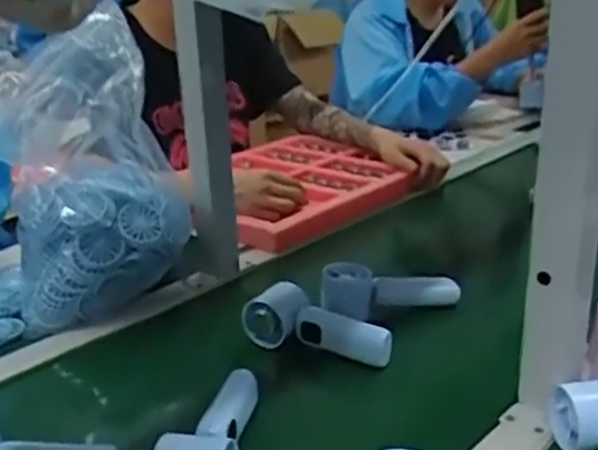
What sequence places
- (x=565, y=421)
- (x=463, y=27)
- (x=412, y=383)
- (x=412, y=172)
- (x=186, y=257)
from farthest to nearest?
(x=463, y=27), (x=412, y=172), (x=186, y=257), (x=412, y=383), (x=565, y=421)

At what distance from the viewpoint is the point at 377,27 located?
133.3 cm

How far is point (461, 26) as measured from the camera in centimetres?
172.8

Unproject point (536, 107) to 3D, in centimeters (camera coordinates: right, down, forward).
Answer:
(54.1, -26.7, 171.5)

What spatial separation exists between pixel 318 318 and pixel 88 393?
0.30m

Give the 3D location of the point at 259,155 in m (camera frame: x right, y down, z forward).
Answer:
(-0.076, -0.132, 1.401)

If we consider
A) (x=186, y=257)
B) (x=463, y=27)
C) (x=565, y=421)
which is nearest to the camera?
(x=565, y=421)

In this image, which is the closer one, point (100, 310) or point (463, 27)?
point (100, 310)

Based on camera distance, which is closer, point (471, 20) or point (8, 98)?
point (8, 98)

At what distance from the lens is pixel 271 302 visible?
2.514 feet

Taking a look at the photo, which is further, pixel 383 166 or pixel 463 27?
pixel 463 27

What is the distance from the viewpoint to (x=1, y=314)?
0.83 meters

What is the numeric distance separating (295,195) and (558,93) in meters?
0.40

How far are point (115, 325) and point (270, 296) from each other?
20.3cm

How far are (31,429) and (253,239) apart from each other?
0.37 metres

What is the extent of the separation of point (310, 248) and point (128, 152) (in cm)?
36.5

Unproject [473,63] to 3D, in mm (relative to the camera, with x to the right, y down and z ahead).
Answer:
(412, -382, 1769)

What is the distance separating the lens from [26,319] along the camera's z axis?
0.81 meters

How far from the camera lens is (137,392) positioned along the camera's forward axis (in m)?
0.86

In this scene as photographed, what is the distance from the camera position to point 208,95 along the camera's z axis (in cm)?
80.7

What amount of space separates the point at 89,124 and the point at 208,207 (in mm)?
173

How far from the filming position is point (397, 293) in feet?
2.72

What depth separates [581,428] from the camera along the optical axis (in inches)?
22.94
